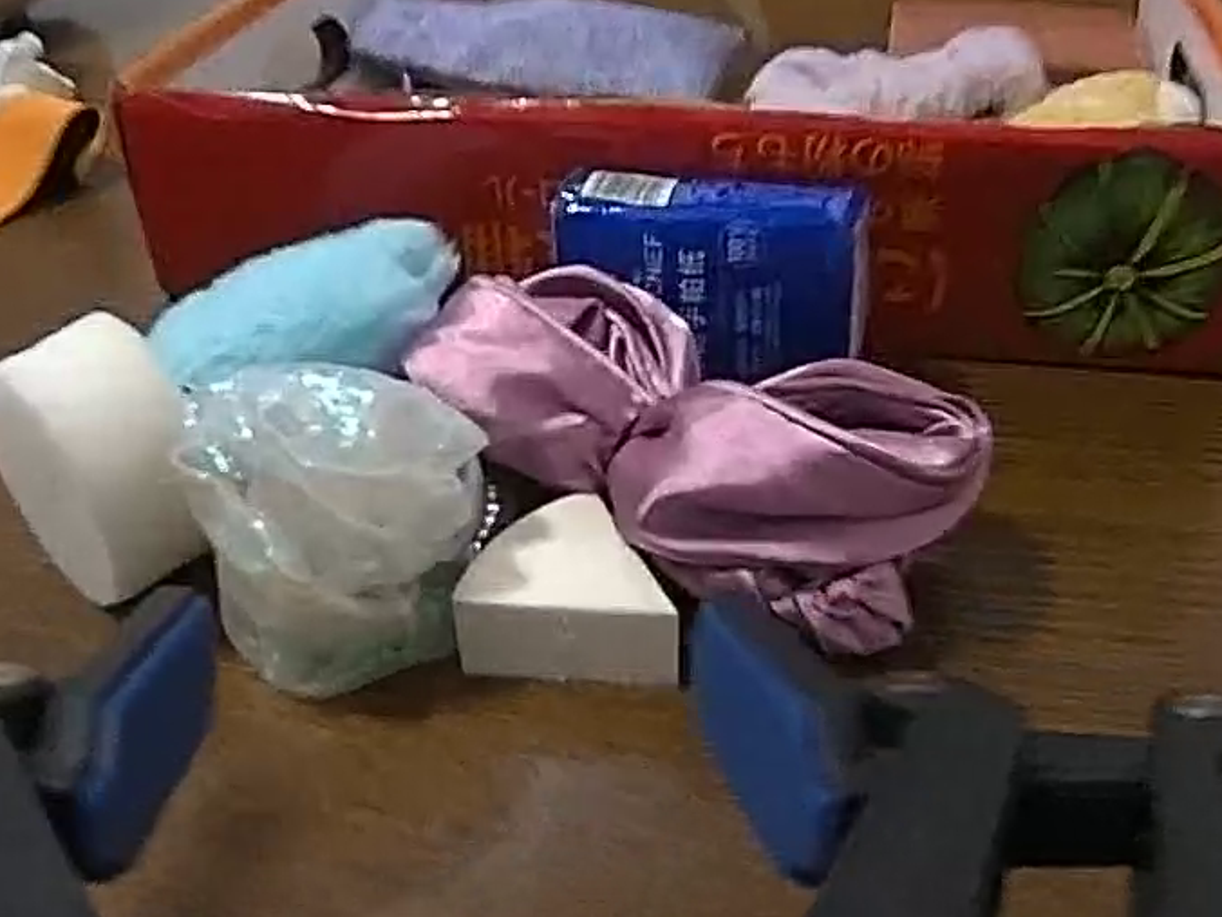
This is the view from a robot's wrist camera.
[request] Ranking the objects by how close they appear to the image's bottom edge, closest first, does the white round sponge seen at <93, 454> rank above the blue fluffy ball?
[reply] Yes.
[request] Someone told to hand over the right one of the blue fluffy ball and the white round sponge seen at <93, 454>, as seen in this photo, gives the blue fluffy ball. Was that wrong?
[reply] No.
[request] On a mirror-reversed display of this view, which side of the blue fluffy ball would the blue tissue pack show up on, right or left?
[reply] Left.
[request] Sorting by position in the frame with the highest in the image listed first, which of the white wedge sponge seen at <563, 608> or the blue tissue pack comes first?
[reply] The blue tissue pack.
